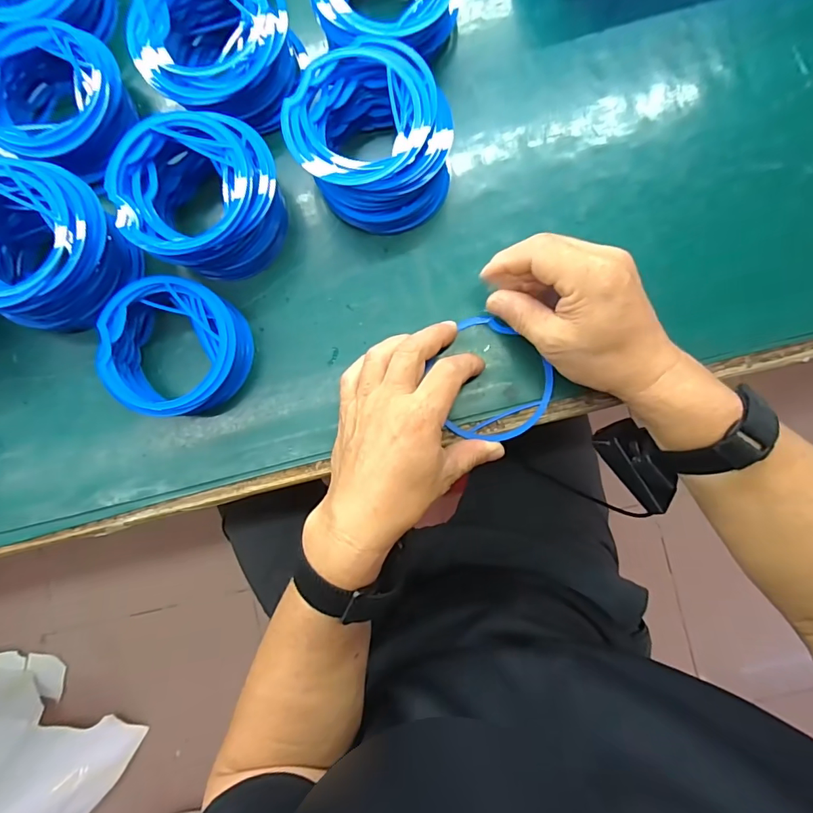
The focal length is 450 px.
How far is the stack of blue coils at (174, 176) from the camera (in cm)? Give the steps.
Endpoints: (106, 195), (282, 195)
Actual span ≈ 12.8 cm
Span in the image = 282 − 106 = 176 px
Depth = focal length × actual span / span in the image = 450 × 12.8 / 176 = 32.7 cm
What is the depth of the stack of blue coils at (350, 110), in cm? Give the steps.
Endpoints: (374, 39), (374, 234)
Actual span ≈ 14.3 cm
Span in the image = 234 − 39 = 195 px
Depth = focal length × actual span / span in the image = 450 × 14.3 / 195 = 33.0 cm
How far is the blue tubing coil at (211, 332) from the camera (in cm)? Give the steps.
Endpoints: (97, 349), (254, 348)
Actual span ≈ 11.7 cm
Span in the image = √((254 − 97)² + (349 − 348)²) = 157 px
Depth = focal length × actual span / span in the image = 450 × 11.7 / 157 = 33.5 cm
